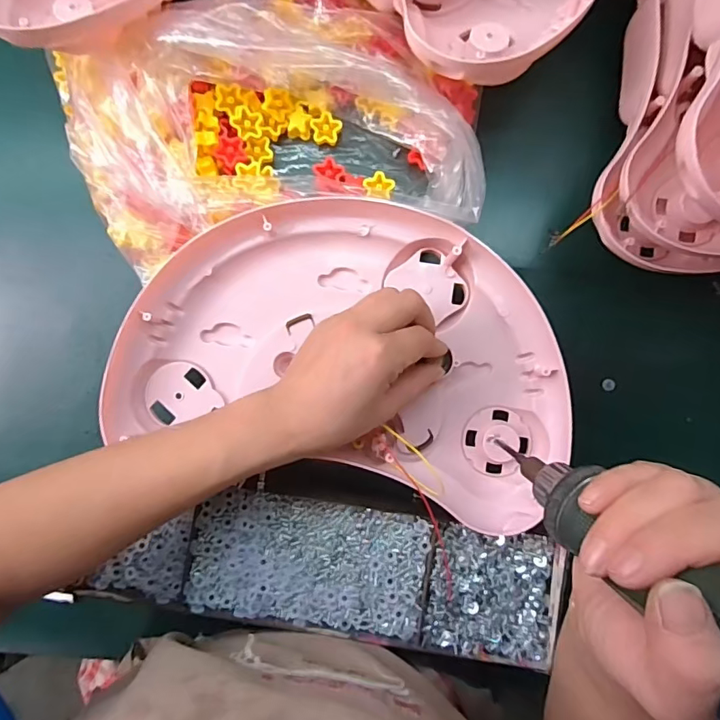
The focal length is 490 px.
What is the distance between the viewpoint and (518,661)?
0.367m

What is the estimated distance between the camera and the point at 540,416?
1.228ft

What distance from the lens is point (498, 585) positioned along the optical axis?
38.1cm

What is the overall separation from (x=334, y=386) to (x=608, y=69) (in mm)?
380

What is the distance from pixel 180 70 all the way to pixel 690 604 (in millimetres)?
460

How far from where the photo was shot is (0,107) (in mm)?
426

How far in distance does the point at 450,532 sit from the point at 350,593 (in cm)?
9.2

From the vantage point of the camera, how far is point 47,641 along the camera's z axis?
405 mm

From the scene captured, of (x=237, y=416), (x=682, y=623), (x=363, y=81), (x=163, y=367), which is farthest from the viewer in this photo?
(x=163, y=367)

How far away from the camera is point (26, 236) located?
0.434 m

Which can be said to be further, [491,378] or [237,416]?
[491,378]

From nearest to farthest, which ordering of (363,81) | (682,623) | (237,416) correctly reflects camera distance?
(682,623) → (237,416) → (363,81)

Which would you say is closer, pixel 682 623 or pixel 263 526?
pixel 682 623

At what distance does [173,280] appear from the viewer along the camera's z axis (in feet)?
1.215

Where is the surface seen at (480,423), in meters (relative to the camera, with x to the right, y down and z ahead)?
(0.095, 0.050, 0.385)

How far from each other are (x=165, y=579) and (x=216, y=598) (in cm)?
4.4

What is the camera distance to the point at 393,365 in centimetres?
30.4

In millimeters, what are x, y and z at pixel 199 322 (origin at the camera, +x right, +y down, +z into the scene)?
(-128, -30, 392)

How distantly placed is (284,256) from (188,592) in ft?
0.882

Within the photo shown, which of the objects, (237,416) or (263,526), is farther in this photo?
(263,526)

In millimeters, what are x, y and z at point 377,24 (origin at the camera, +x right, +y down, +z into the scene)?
(14, -275, 401)

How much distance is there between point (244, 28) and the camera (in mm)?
367

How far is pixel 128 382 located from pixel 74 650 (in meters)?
0.238
